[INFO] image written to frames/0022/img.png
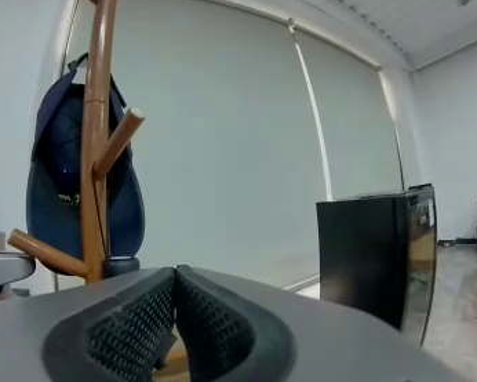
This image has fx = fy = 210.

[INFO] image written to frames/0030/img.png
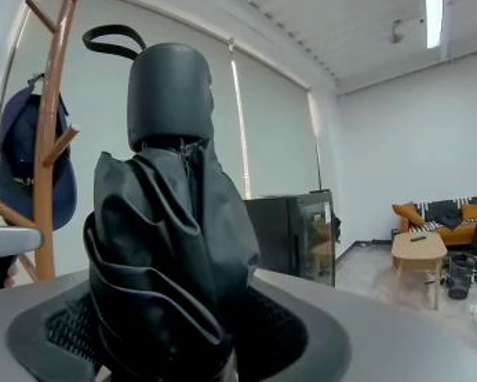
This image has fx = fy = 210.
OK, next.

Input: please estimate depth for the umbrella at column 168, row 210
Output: ~7.3 centimeters.
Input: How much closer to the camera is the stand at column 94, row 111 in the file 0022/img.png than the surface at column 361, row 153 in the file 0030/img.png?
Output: 336.4 centimeters.
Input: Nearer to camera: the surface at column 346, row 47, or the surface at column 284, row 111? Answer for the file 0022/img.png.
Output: The surface at column 284, row 111.
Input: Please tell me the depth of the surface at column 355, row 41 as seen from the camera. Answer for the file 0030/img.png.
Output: ~239.9 centimeters.
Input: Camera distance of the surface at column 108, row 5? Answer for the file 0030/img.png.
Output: ~90.5 centimeters.
